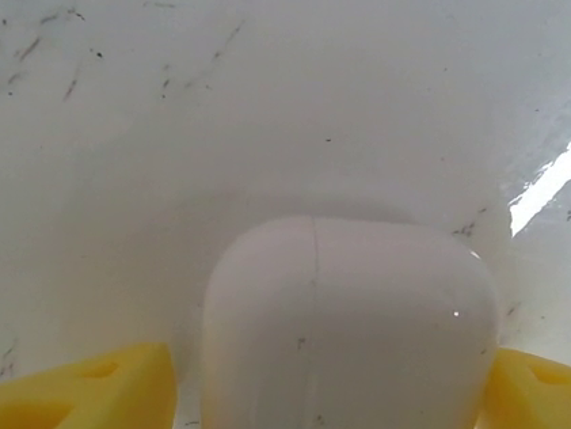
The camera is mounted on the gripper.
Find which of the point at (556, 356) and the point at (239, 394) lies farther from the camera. The point at (556, 356)
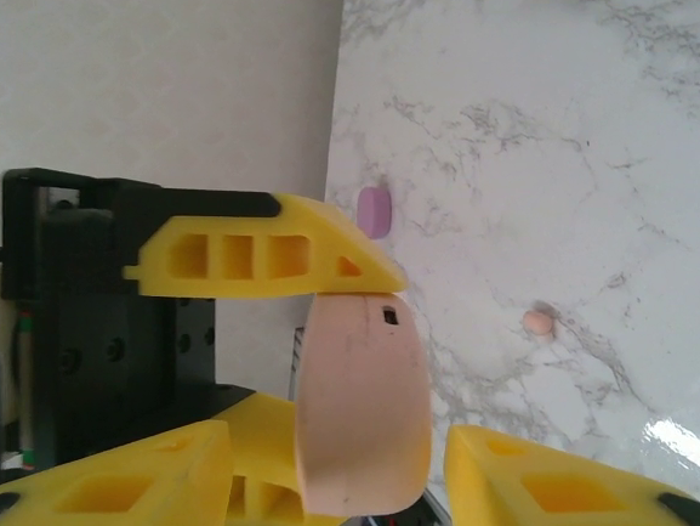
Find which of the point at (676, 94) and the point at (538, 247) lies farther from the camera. The point at (538, 247)
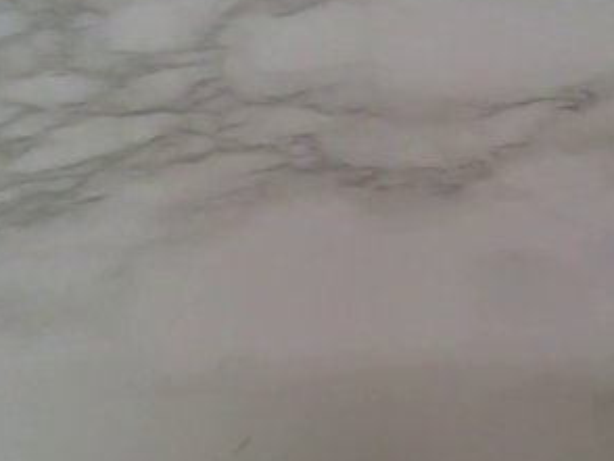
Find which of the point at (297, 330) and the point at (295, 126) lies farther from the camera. The point at (295, 126)
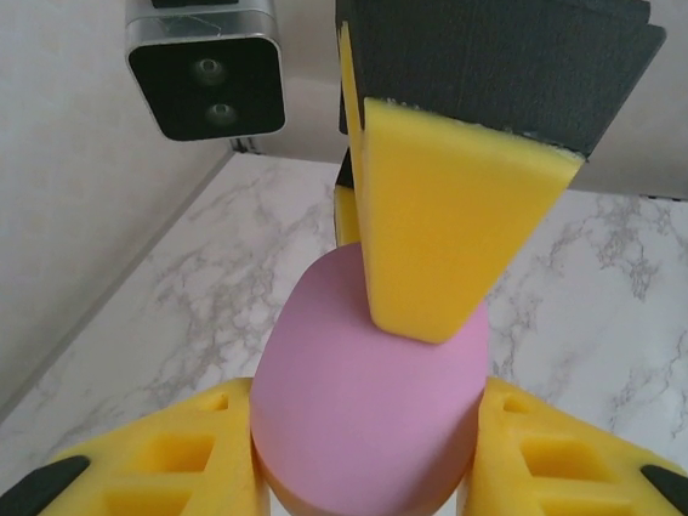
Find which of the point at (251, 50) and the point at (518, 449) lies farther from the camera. The point at (251, 50)
